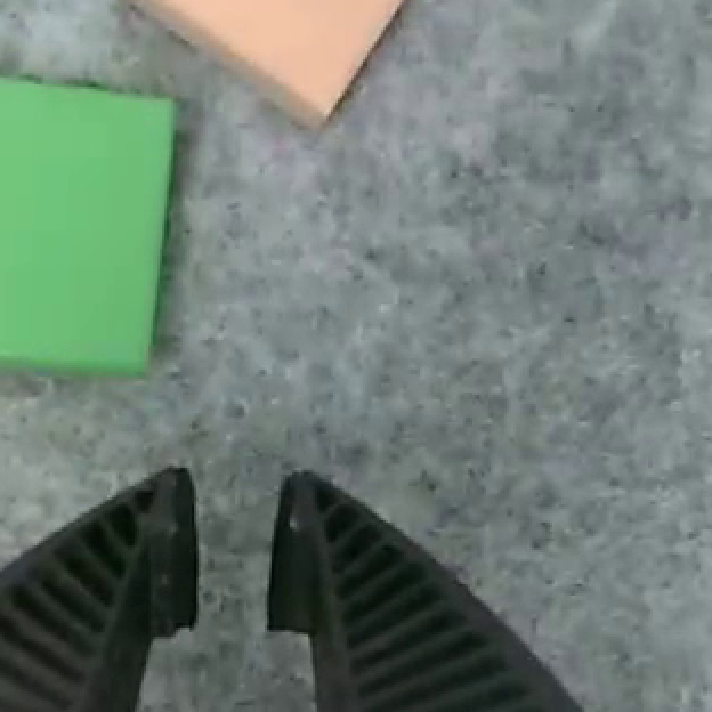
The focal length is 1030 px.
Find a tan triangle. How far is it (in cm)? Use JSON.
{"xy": [290, 10], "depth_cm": 13.0}
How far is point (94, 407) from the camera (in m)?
0.130
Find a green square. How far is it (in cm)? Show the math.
Pixel: (21, 190)
Edges: (1, 358), (35, 84)
Apparent span = sqrt((35 - 1)**2 + (358 - 84)**2) = 276 px
Real span ~ 3.3 cm
Depth = focal length * real span / apparent span = 1030 * 3.3 / 276 = 12.3 cm
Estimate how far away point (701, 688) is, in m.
0.138
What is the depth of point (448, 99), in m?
0.139
